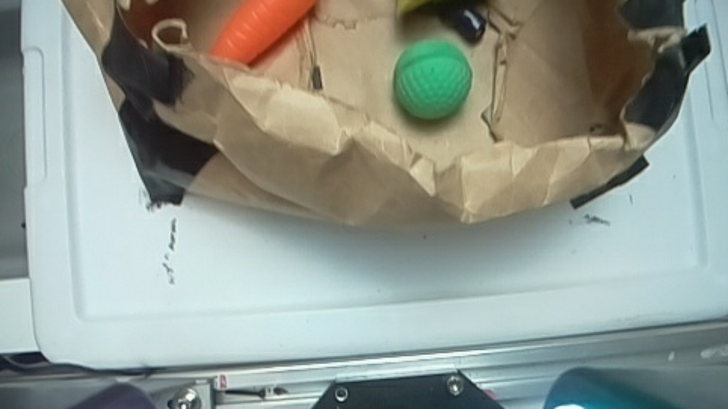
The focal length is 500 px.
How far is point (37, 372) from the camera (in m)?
0.281
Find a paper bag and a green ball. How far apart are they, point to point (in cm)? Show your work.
Paper bag: at (331, 156), depth ~ 16.8 cm
Green ball: at (432, 80), depth ~ 24.3 cm
Offset in the image plane ~ 7.0 cm
Depth offset = 24.3 - 16.8 = 7.5 cm
Total distance = sqrt(offset in the image plane**2 + depth offset**2) = sqrt(7.0**2 + 7.5**2) = 10.3 cm
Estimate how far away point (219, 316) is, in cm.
26.8
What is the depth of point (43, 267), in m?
0.274
